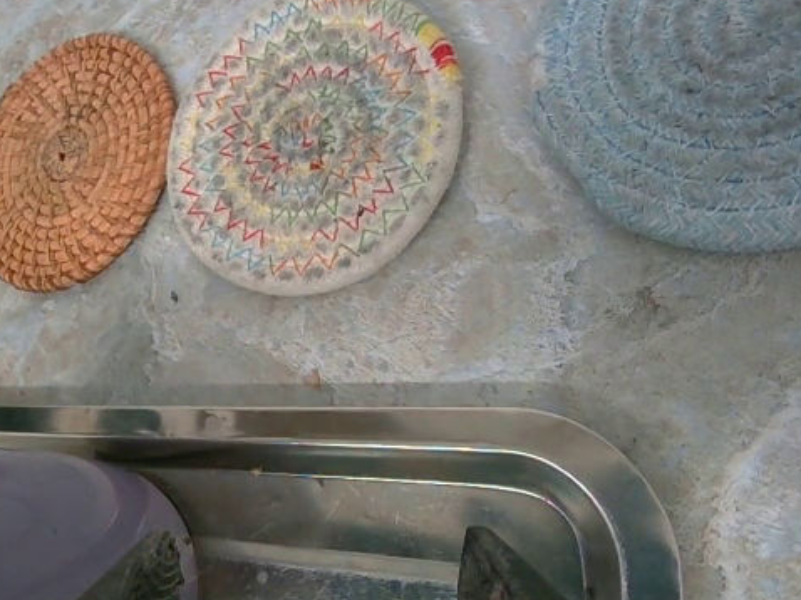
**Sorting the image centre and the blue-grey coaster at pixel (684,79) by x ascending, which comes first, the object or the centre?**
the centre

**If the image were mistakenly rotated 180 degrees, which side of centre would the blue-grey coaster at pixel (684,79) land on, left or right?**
left

